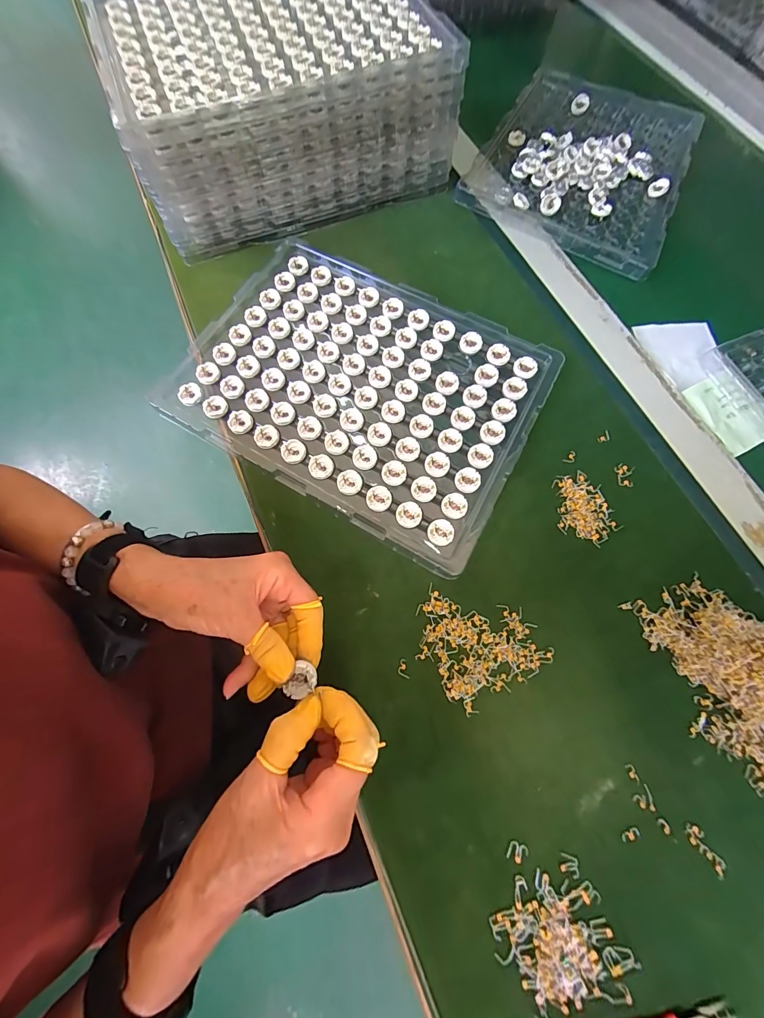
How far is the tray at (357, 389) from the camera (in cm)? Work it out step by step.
Edges: (211, 324), (513, 470)
Actual size ≈ 33.9 cm
Size in pixels = √((513 - 211)² + (470 - 324)²) = 335 px
Focal length ≈ 380 px
Depth = focal length × actual size / size in pixels = 380 × 33.9 / 335 = 38.5 cm
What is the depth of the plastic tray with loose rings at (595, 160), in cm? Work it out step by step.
Edges: (461, 176), (663, 243)
Actual size ≈ 29.1 cm
Size in pixels = √((663 - 461)² + (243 - 176)²) = 213 px
Depth = focal length × actual size / size in pixels = 380 × 29.1 / 213 = 51.9 cm
